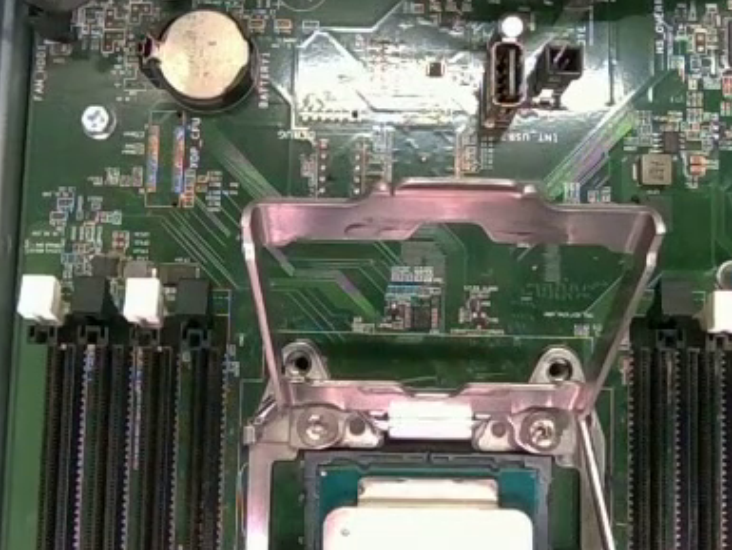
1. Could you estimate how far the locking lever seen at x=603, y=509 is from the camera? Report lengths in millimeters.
156
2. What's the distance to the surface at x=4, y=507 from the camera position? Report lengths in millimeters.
160
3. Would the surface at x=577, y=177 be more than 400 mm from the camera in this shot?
no
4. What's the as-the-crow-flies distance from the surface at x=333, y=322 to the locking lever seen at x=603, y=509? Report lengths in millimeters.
69
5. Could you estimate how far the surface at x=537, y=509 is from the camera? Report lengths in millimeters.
155
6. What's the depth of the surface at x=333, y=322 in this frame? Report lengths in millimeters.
164
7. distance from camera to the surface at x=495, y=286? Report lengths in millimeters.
164
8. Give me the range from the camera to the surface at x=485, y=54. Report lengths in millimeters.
168
